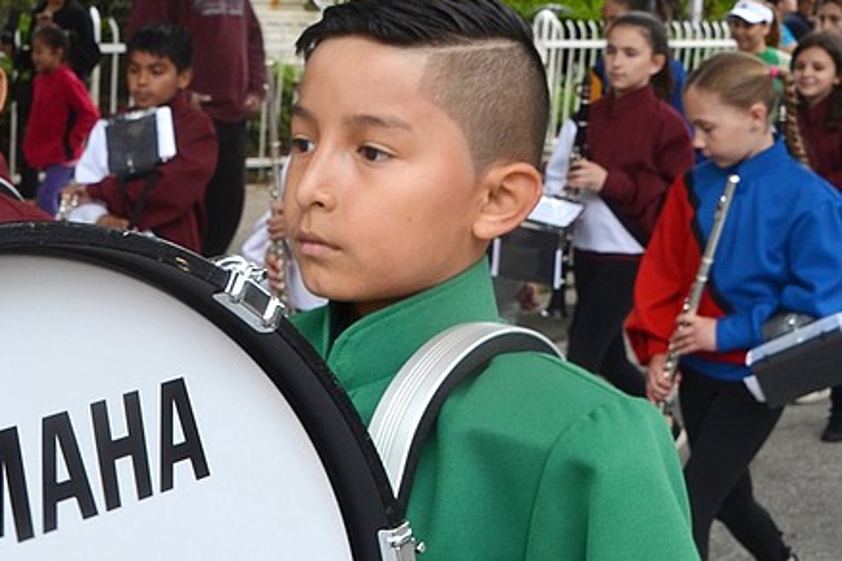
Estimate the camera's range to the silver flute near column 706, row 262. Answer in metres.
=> 4.18
